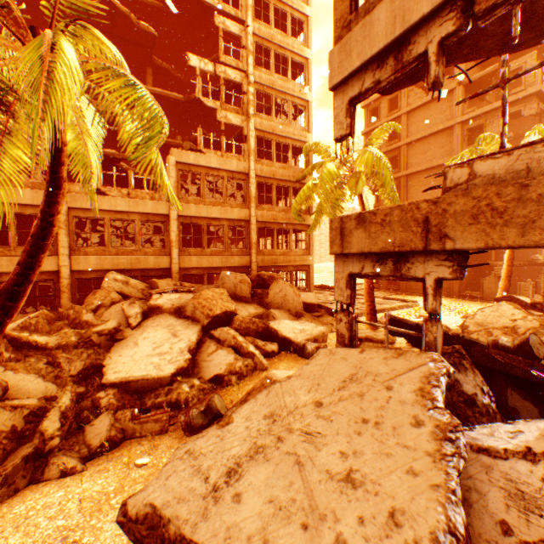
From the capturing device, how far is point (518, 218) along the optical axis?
9.04 feet

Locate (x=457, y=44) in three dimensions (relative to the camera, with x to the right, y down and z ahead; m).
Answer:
(2.95, -3.61, 4.32)

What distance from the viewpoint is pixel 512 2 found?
2867 millimetres

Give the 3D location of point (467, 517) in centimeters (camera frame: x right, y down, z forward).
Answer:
(163, 205, 227)

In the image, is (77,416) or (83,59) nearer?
(83,59)

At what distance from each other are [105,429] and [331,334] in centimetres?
852

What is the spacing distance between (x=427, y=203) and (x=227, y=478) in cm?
378

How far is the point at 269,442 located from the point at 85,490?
3.99m

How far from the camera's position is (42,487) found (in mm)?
4652

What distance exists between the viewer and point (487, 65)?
25266 millimetres

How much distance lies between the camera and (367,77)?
14.4 feet

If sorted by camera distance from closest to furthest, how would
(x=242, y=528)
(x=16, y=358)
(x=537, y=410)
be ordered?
(x=242, y=528) < (x=537, y=410) < (x=16, y=358)

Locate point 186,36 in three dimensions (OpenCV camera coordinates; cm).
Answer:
(-685, -1883, 2180)

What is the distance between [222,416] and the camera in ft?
19.9

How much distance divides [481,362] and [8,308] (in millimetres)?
7337

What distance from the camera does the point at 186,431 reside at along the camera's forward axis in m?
5.93

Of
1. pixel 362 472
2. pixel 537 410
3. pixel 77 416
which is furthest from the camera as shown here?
pixel 77 416

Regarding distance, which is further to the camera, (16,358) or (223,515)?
(16,358)

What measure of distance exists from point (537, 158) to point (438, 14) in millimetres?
2302

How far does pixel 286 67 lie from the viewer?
69.2 feet

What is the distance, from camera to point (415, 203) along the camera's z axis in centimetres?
367

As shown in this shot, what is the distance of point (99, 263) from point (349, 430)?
576 inches
